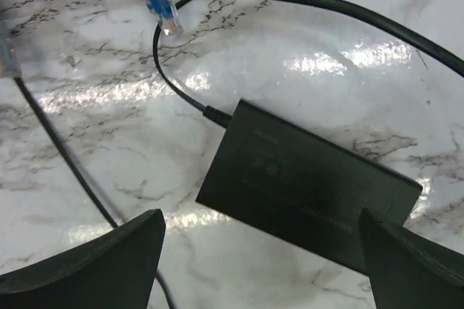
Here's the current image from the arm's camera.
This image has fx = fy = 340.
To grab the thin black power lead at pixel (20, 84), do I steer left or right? left
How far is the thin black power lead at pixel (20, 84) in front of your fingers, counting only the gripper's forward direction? about 8.6 cm
